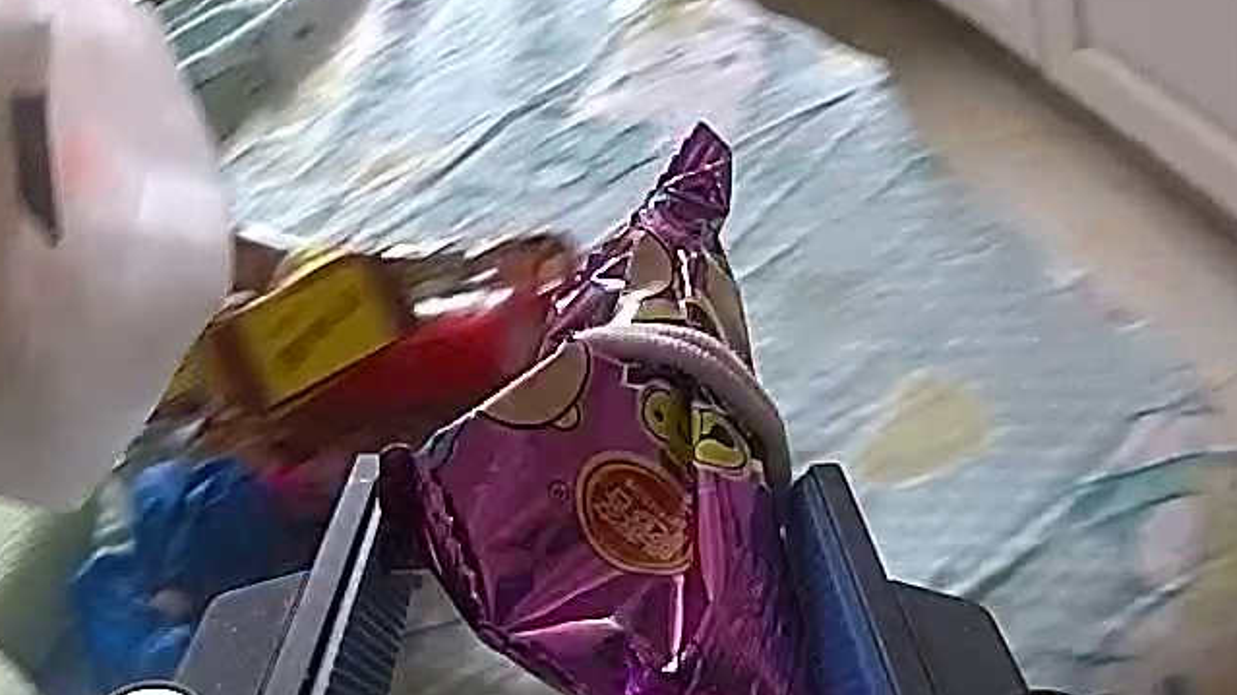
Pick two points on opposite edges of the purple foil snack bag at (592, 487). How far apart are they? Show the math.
Actual span: about 3.9 cm
Edge pixels: (418, 520), (784, 452)
Apparent span = sqrt((784 - 418)^2 + (520 - 452)^2) = 372 px
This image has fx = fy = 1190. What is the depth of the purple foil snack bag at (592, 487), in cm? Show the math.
Distance from the camera = focal length * actual span / apparent span = 1190 * 3.9 / 372 = 12.5 cm
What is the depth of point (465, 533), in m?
0.114
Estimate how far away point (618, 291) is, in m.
0.136
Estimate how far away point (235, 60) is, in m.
0.517
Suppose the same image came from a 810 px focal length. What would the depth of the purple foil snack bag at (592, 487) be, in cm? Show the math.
Distance from the camera = focal length * actual span / apparent span = 810 * 3.9 / 372 = 8.5 cm
